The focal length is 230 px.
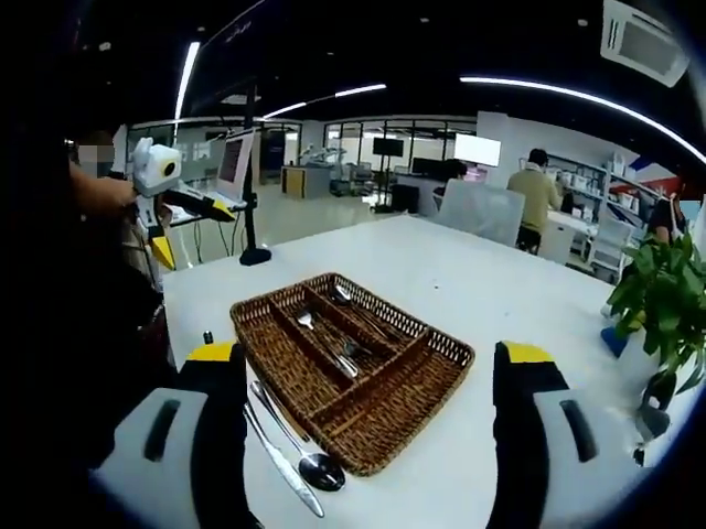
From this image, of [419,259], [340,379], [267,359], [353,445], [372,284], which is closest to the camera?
[353,445]

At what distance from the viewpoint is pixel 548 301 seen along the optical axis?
1.702ft

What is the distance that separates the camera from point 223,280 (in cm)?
52.0

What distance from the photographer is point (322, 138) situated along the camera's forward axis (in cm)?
566.9

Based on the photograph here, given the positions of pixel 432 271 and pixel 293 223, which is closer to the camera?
pixel 432 271

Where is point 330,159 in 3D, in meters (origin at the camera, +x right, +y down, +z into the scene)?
(-0.863, -2.172, 5.509)

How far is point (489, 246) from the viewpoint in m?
0.915

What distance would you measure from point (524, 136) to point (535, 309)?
4.997m

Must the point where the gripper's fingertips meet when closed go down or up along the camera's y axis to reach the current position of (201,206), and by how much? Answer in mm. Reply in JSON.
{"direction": "up", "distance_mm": 120}

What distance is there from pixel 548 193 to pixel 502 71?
243.6 cm

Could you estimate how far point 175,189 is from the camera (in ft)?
0.912

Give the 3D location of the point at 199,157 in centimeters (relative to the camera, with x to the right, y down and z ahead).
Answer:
(-436.0, -234.2, 466.0)

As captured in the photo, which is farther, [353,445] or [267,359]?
[267,359]

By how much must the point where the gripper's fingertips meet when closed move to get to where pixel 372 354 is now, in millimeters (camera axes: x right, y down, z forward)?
(1, 122, 225)

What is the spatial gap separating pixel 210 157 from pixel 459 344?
21.991 ft

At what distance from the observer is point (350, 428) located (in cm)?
22.5

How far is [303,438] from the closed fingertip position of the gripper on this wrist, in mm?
216

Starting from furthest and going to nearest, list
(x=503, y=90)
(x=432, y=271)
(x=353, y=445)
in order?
(x=503, y=90)
(x=432, y=271)
(x=353, y=445)

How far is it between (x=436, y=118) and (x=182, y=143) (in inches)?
257.53

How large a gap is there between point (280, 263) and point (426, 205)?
4115mm

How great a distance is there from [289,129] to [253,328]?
627.0 centimetres

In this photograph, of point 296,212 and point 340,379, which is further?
point 296,212

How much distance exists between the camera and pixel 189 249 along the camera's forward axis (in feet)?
7.565

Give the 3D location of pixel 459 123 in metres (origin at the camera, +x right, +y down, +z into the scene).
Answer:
(2.263, -2.930, 4.715)

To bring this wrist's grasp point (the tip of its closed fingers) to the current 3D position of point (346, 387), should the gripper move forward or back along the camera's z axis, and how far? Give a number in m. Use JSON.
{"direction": "forward", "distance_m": 0.148}

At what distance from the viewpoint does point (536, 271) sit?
0.700m

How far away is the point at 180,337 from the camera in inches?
12.29
